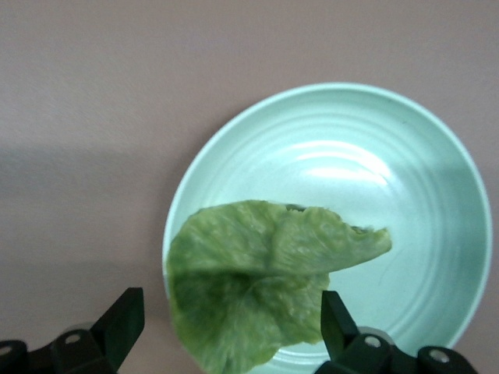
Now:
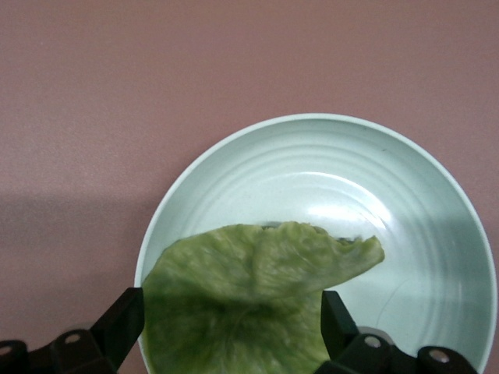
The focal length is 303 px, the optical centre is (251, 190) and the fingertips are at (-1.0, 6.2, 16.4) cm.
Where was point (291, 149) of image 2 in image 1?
[314, 118]
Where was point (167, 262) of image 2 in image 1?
[191, 228]
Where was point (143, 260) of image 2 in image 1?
[172, 223]
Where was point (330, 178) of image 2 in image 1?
[348, 147]
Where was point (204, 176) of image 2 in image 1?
[228, 143]
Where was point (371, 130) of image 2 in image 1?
[395, 102]
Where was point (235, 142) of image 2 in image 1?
[262, 110]
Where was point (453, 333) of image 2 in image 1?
[447, 285]
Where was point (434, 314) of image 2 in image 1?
[432, 268]
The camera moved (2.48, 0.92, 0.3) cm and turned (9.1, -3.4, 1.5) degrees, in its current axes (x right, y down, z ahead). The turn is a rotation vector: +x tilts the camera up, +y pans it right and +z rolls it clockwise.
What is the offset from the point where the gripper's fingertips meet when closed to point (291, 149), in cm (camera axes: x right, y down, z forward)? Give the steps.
In image 1: (314, 118)
Lens distortion: small
With the camera's turn undone = (314, 118) rotated by (-9.1, 3.4, -1.5) degrees = (330, 165)
Disparity in x = 330 - 291 = 39 px
Pixels from centre = 330 - 251 = 79 px
Depth = (focal length × move right - pixels from centre × move ahead) / disparity = (303 × 2.48 - 79 × 0.3) / 39 = (751.44 - 23.7) / 39 = 727.74 / 39 = 18.7 cm
Right of the camera = (x - centre x) × depth / focal length = (291 - 251) × 18.7 / 303 = 2.5 cm
Down from the camera = (y - centre y) × depth / focal length = (149 - 190) × 18.7 / 303 = -2.5 cm
From the fingertips = (right, down, depth) - fingertips = (2.5, -2.5, 18.7) - (-1.0, 6.2, 16.4) = (3.5, -8.7, 2.3) cm
Would the fingertips close on that exact spot? no
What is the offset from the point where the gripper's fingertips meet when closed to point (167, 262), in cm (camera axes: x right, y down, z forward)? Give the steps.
In image 1: (191, 228)
Lens distortion: small
With the camera's turn undone = (191, 228) rotated by (-9.1, 3.4, -1.5) degrees = (210, 279)
Disparity in x = 210 - 167 = 43 px
Pixels from centre = 210 - 251 = -41 px
Depth = (focal length × move right - pixels from centre × move ahead) / disparity = (303 × 2.48 - (-41) × 0.3) / 43 = (751.44 - (-12.3)) / 43 = 763.74 / 43 = 17.8 cm
Right of the camera = (x - centre x) × depth / focal length = (167 - 251) × 17.8 / 303 = -4.9 cm
Down from the camera = (y - centre y) × depth / focal length = (262 - 190) × 17.8 / 303 = 4.2 cm
From the fingertips = (right, down, depth) - fingertips = (-4.9, 4.2, 17.8) - (-1.0, 6.2, 16.4) = (-3.9, -2.0, 1.4) cm
Would the fingertips close on that exact spot? no
